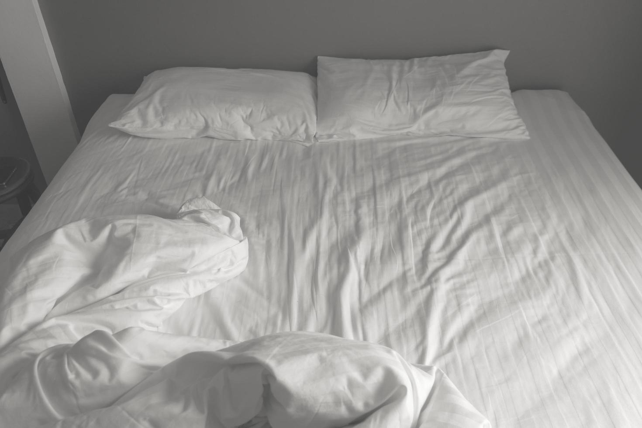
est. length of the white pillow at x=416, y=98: 0.68 meters.
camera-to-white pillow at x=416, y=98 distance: 3.03 meters.
